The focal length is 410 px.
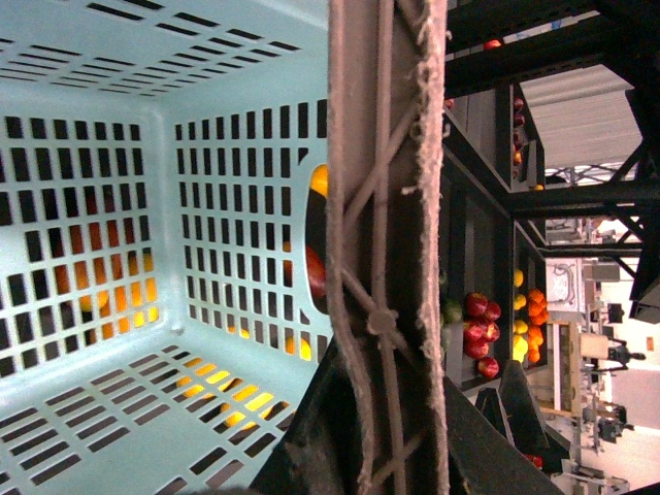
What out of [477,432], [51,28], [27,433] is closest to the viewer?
[477,432]

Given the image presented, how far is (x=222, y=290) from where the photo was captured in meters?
0.339

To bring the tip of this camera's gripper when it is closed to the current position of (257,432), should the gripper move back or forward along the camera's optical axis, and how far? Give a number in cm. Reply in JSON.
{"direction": "forward", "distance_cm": 16.3}

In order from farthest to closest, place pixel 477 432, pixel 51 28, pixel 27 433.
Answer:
pixel 27 433, pixel 51 28, pixel 477 432

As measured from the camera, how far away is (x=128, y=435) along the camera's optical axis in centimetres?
25.9

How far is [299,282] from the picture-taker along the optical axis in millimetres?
296

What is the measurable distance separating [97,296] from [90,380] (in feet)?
0.204

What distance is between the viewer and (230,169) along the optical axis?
307 mm

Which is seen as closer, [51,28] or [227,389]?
[51,28]

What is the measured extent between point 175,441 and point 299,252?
0.475 feet

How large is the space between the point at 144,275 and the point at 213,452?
0.514 ft

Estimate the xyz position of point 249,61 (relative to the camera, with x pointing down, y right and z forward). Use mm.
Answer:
(-112, -47, 238)

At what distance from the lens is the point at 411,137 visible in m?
0.069

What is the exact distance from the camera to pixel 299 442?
6.8 centimetres

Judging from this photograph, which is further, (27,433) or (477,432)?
(27,433)

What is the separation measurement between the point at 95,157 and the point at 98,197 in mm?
29

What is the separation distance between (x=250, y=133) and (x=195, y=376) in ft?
0.617

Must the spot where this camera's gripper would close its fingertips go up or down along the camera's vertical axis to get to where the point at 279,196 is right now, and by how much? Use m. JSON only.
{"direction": "up", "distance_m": 0.058}

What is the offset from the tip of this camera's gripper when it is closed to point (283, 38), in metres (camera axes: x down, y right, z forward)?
(-0.123, -0.033, 0.098)

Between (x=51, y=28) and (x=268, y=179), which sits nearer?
(x=51, y=28)

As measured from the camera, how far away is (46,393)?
28.6 centimetres

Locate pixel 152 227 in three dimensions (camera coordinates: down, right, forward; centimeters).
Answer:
(-2.1, -14.6, 33.8)

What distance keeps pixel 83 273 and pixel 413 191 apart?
302 millimetres

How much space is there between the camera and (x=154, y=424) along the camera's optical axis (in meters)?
0.270

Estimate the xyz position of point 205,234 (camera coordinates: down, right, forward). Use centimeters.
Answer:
(-1.5, -10.2, 33.7)

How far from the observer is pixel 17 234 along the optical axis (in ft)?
0.856

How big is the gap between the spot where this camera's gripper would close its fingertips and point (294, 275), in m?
0.198
